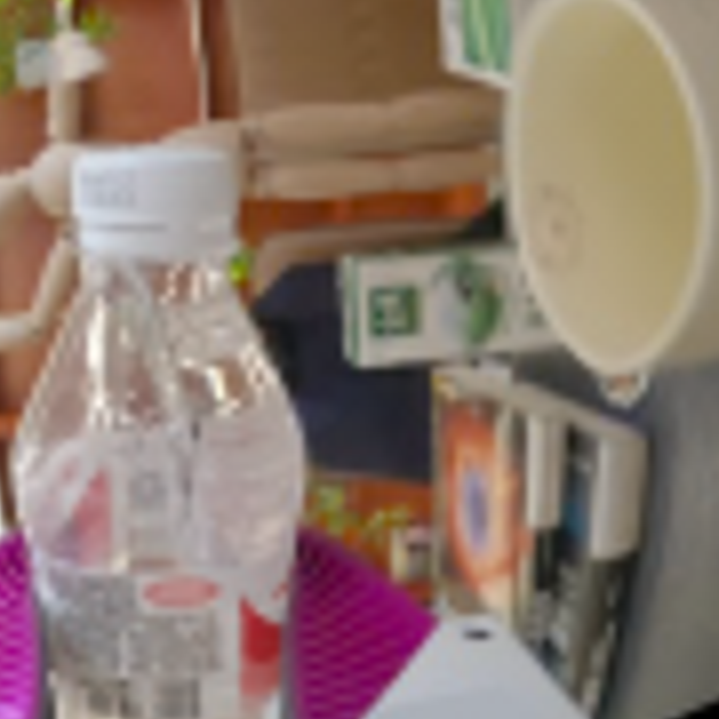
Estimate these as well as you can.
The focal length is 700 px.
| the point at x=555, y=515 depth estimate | 354 mm |
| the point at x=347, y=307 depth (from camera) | 358 mm |
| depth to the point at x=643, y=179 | 192 mm |
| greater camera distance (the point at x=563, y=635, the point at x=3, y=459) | the point at x=3, y=459 |
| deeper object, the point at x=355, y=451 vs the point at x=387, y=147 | the point at x=355, y=451 |
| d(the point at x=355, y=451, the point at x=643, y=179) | 854 mm |
